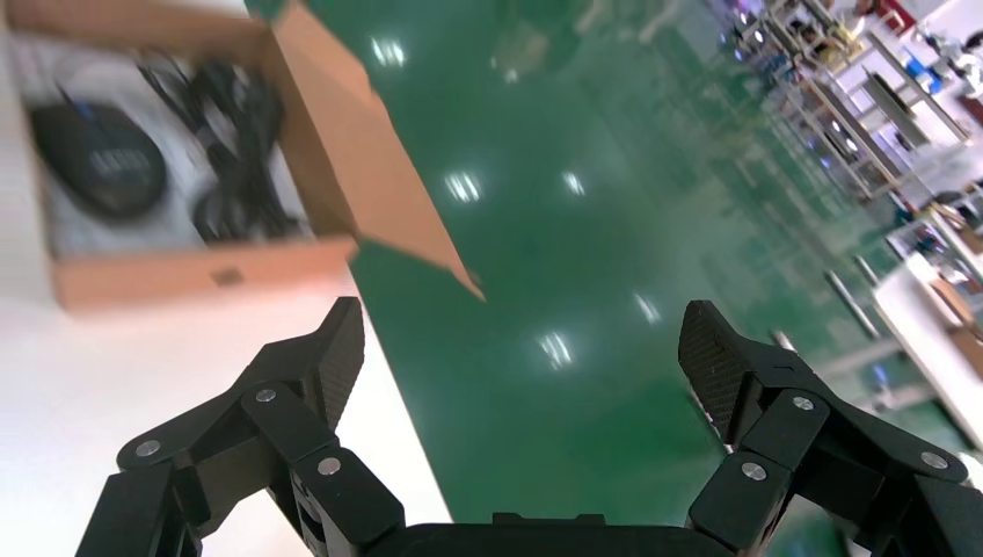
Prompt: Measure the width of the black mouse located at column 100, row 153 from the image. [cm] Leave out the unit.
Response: 6.5

